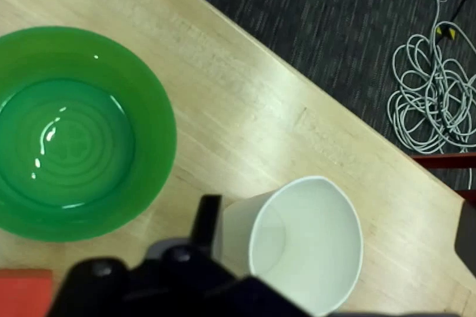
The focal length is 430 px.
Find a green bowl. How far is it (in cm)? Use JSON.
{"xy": [57, 124], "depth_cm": 27.8}
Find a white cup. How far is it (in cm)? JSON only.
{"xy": [289, 242], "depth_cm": 32.3}
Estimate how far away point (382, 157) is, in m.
0.392
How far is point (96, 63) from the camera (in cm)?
26.0
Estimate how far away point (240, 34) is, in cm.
34.4
